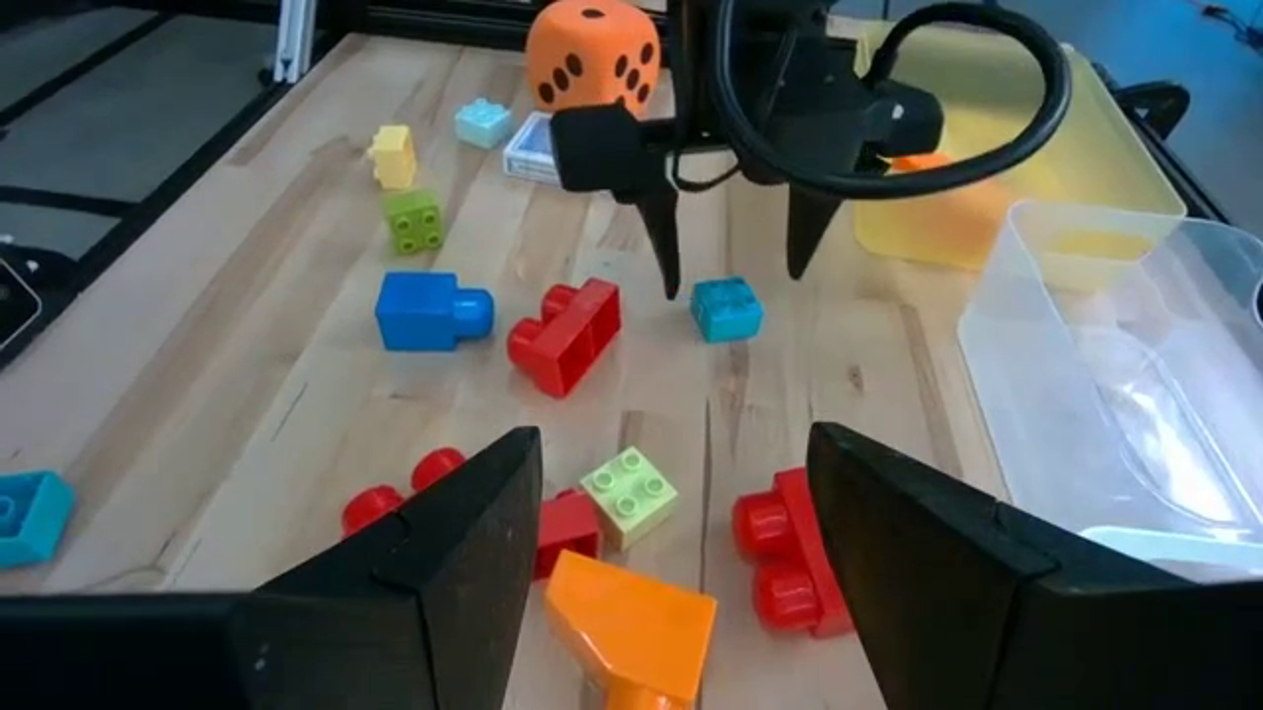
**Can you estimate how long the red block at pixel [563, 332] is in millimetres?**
68 mm

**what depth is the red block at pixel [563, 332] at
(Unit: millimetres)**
328 mm

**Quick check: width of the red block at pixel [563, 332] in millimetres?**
41 mm

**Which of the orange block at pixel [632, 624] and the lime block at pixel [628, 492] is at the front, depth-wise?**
The orange block

